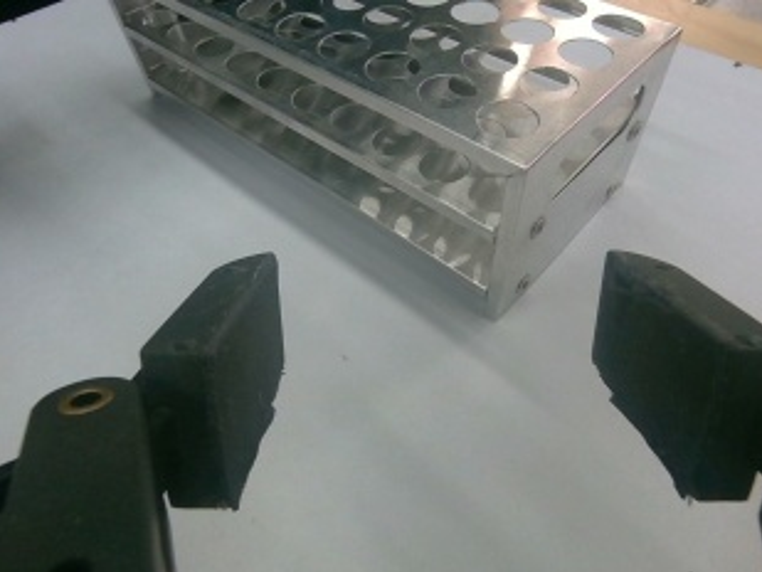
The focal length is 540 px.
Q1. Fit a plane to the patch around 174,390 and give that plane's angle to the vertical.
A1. About 37 deg.

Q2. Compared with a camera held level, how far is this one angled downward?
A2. About 52 deg.

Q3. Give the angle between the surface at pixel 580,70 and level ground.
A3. About 1 deg.

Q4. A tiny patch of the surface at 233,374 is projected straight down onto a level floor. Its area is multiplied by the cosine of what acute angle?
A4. About 89 deg.

